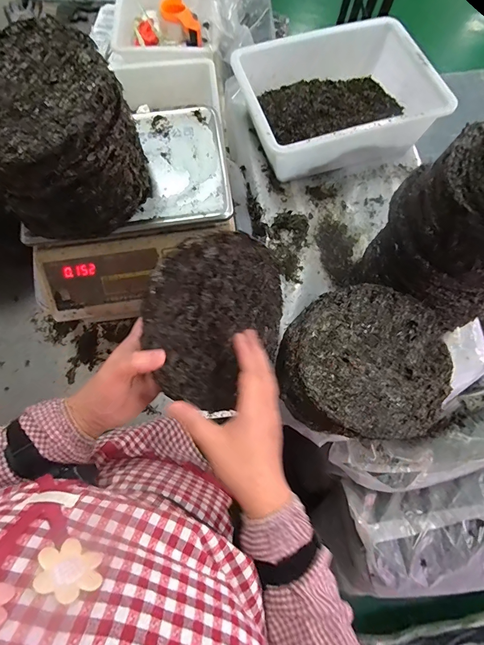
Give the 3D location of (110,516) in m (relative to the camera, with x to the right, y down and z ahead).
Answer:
(-0.102, 0.150, 0.259)

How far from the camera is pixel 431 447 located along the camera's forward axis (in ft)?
2.102

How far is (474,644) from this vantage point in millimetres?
971

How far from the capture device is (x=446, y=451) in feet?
2.065

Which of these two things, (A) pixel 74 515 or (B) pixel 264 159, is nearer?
(A) pixel 74 515

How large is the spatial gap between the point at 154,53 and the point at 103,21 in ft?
1.068

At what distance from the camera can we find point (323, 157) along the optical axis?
0.638m

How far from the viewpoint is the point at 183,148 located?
1.839 feet

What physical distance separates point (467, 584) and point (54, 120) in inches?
33.81

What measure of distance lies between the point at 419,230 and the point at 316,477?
0.893 metres

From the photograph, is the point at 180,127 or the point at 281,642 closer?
the point at 281,642

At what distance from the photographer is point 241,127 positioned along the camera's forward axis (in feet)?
2.457

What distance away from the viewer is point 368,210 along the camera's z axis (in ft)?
2.190

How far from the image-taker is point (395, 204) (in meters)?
0.477

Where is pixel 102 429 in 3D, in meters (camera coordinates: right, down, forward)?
(-0.148, 0.113, 0.352)

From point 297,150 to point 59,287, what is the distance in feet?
1.556

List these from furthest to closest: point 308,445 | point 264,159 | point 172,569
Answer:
point 308,445
point 264,159
point 172,569

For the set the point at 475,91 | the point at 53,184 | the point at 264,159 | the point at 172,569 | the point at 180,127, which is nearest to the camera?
the point at 172,569

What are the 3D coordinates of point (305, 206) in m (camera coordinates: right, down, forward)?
(0.126, -0.232, 0.668)

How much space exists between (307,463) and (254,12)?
147.2 centimetres

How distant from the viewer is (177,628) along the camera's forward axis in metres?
0.204

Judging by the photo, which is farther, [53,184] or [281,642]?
[53,184]

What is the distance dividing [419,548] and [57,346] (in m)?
0.781
